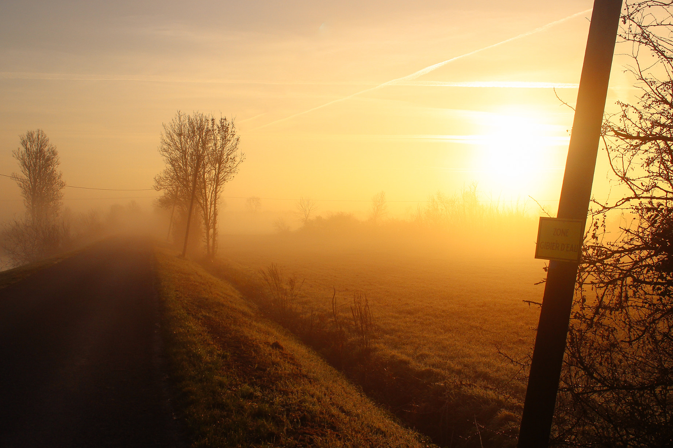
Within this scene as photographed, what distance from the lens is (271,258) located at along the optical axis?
47092 mm

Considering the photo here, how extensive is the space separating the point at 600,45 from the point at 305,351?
35.0 ft

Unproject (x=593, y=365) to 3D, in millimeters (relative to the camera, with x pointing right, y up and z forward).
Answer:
(3191, -1774, 4751)

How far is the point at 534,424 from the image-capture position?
4084 millimetres

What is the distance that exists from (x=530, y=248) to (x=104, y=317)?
192 feet

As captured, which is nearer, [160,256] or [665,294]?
[665,294]

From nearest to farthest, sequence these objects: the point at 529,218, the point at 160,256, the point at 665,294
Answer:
the point at 665,294 → the point at 160,256 → the point at 529,218

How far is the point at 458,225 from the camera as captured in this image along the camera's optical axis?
254 ft

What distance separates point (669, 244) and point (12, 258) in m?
52.0

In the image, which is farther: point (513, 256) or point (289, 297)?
point (513, 256)

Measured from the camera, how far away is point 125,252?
3287 centimetres

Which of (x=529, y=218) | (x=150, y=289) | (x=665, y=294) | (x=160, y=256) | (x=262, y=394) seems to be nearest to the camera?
(x=665, y=294)

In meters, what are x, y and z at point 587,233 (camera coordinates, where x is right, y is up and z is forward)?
(3.24, -0.12, 4.96)

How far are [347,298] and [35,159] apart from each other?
4891 cm

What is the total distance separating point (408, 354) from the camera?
11827 millimetres

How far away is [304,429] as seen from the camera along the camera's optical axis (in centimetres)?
599

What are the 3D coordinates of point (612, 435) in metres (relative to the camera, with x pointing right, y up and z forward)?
(3.38, -2.59, 4.66)

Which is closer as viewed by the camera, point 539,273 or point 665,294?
point 665,294

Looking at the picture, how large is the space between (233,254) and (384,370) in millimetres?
43928

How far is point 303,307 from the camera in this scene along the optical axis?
18.3 m

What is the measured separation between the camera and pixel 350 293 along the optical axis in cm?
2342

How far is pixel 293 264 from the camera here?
134 feet

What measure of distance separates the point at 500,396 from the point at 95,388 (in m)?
8.36
